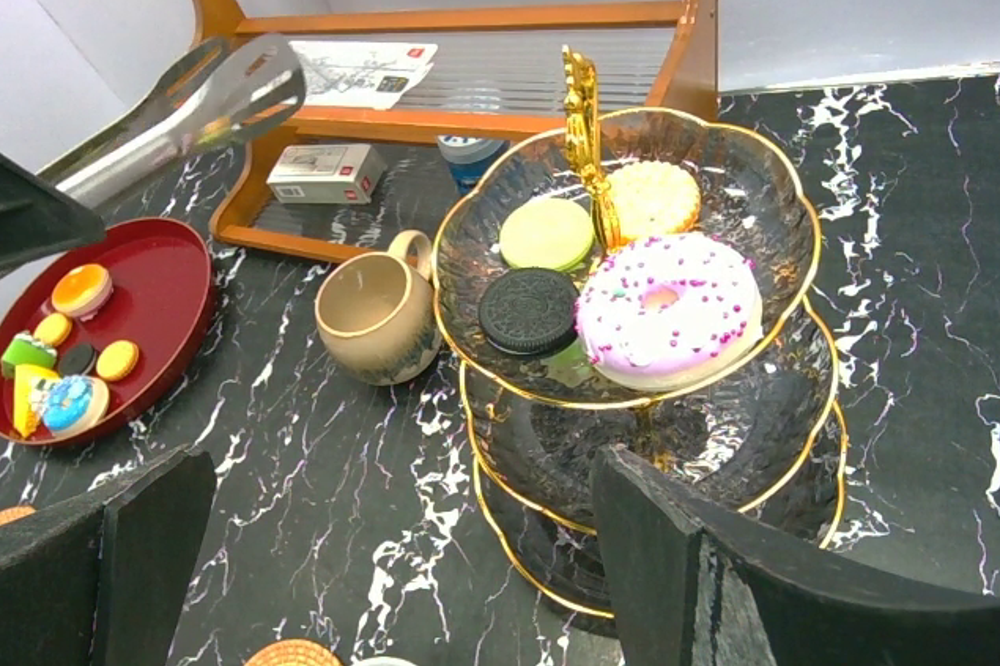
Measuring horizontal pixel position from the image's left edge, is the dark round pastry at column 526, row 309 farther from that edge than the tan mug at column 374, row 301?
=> yes
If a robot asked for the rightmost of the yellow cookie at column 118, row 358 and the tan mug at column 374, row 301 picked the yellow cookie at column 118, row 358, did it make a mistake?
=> yes
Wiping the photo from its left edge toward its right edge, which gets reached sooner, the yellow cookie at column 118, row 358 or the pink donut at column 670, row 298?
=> the yellow cookie
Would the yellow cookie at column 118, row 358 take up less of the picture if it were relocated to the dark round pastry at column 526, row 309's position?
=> no
